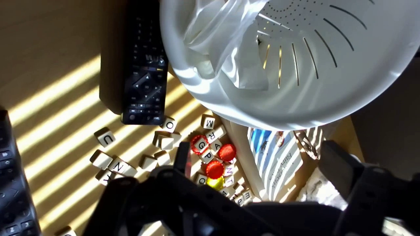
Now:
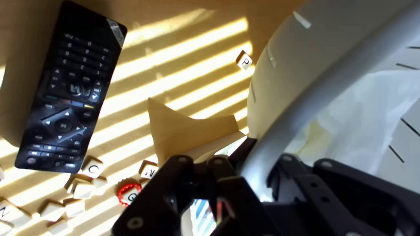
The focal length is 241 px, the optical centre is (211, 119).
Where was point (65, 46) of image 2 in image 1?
[137, 26]
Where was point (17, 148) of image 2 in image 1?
[118, 114]
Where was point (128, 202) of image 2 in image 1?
[200, 150]
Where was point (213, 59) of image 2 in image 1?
hidden
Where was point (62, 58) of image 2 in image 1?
[137, 35]
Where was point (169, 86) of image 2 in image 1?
hidden
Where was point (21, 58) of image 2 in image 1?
[108, 45]
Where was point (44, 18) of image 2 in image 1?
[117, 12]
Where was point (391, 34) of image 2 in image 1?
out of view
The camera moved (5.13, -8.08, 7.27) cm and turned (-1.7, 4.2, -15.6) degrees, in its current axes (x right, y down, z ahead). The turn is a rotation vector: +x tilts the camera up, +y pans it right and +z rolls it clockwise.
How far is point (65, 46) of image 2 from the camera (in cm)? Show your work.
Same point in image 1: (137, 26)
Lens distortion: small
Without the rotation = (137, 26) rotated by (1.7, -4.2, 15.6) degrees = (146, -4)
Parallax in x = 146 - 65 = 81 px
Pixels from centre = 146 - 211 = -65 px
Depth = (focal length · move right - pixels from centre · move ahead) / parallax = (241 · 5.13 - (-65) · 7.27) / 81 = (1236.33 - (-472.55)) / 81 = 1708.88 / 81 = 21.1 cm
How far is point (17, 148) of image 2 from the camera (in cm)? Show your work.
Same point in image 1: (118, 114)
Lens distortion: small
Without the rotation = (118, 114) rotated by (1.7, -4.2, 15.6) degrees = (103, 79)
Parallax in x = 103 - 17 = 86 px
Pixels from centre = 103 - 211 = -108 px
Depth = (focal length · move right - pixels from centre · move ahead) / parallax = (241 · 5.13 - (-108) · 7.27) / 86 = (1236.33 - (-785.16)) / 86 = 2021.49 / 86 = 23.5 cm
